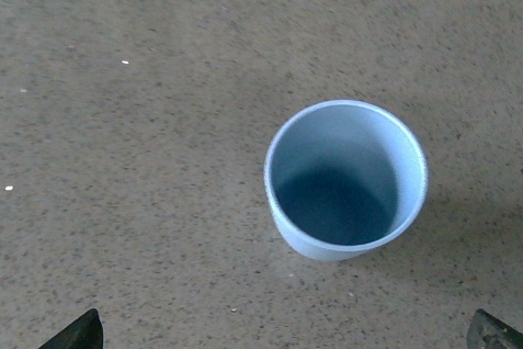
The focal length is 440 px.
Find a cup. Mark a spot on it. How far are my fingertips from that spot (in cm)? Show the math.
Where the fingertips would meet: pixel (278, 325), depth ~ 10.2 cm
Cup: pixel (345, 167), depth ~ 28.1 cm
Ahead = object depth - fingertip depth = 28.1 - 10.2 = 17.9 cm
Right of the fingertips ~ 5.9 cm
Down from the fingertips ~ -6.4 cm
Total distance = sqrt(ahead**2 + right**2 + down**2) = sqrt(17.9**2 + 5.9**2 + (-6.4)**2) = 19.9 cm
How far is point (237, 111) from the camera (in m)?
0.343
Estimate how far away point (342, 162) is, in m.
0.278
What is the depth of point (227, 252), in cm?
31.5
